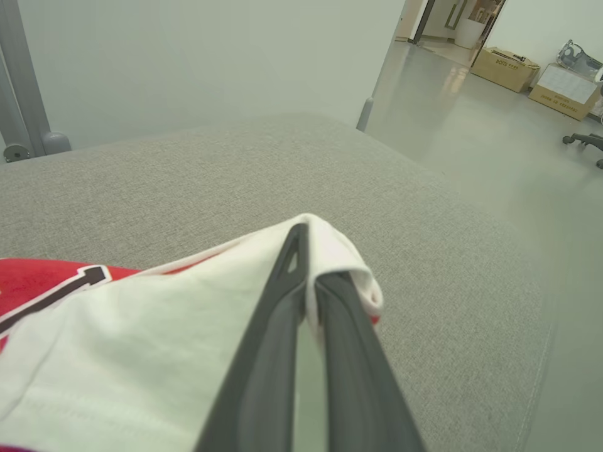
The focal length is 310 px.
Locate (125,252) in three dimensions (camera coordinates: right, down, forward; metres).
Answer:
(-0.129, 0.019, 0.224)

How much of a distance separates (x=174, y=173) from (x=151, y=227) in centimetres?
8.1

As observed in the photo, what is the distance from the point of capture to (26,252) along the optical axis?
192 millimetres

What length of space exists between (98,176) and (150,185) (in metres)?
0.042

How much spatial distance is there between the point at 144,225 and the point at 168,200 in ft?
0.127

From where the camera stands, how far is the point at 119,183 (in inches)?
10.69

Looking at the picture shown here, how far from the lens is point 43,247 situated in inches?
7.85

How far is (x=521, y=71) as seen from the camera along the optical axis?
271.3 cm

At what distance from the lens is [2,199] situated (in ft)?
0.699

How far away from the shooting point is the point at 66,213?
226 mm

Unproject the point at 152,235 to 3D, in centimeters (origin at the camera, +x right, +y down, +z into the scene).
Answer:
(-11.8, 0.8, 24.4)

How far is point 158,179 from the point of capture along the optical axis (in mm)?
295

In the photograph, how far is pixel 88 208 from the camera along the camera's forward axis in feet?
0.779

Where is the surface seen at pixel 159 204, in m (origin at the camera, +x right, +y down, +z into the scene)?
(-0.126, -0.019, 0.272)

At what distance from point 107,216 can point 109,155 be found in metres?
0.089

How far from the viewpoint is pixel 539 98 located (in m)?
2.733

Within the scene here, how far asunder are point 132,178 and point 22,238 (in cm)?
10.4

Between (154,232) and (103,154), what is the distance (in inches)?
4.42
